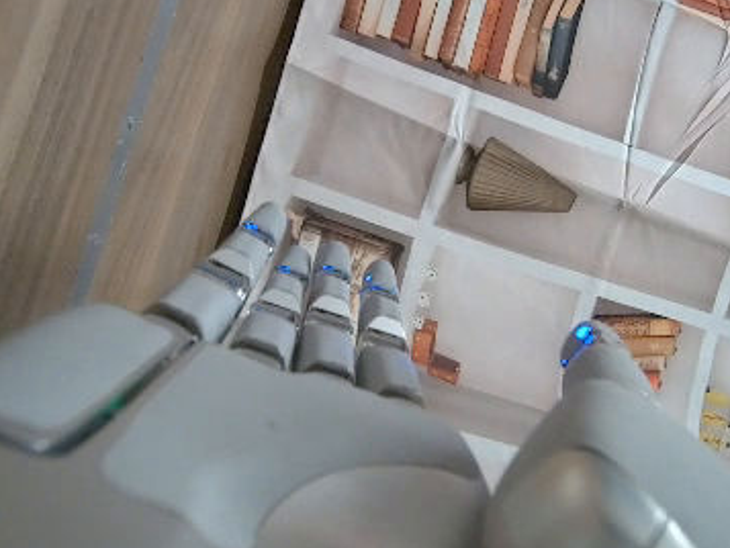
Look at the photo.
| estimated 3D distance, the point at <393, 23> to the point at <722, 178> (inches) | 16.3 |
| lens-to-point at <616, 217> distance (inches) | 19.5 |
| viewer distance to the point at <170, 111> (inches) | 12.0 |
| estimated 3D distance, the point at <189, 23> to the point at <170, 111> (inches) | 2.1 |
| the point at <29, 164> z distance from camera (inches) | 7.9 |
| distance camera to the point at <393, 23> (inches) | 18.9 |
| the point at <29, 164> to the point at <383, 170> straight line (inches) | 13.2 |
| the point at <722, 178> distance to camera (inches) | 19.7 |
